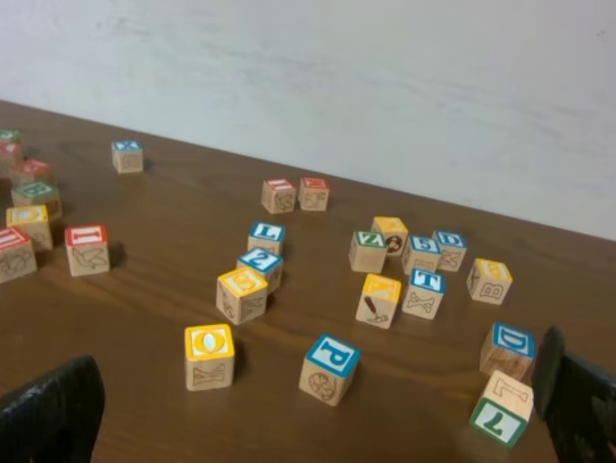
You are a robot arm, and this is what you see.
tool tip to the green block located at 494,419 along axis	5.4 in
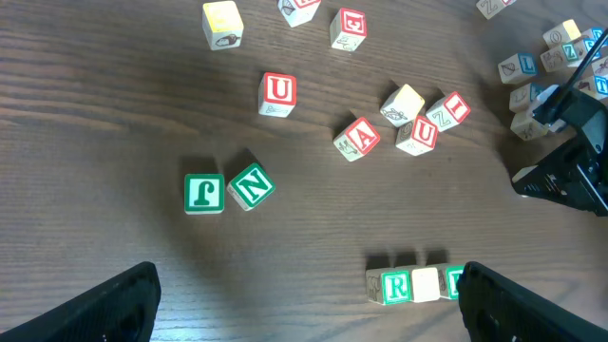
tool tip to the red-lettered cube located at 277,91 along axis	8.5 in
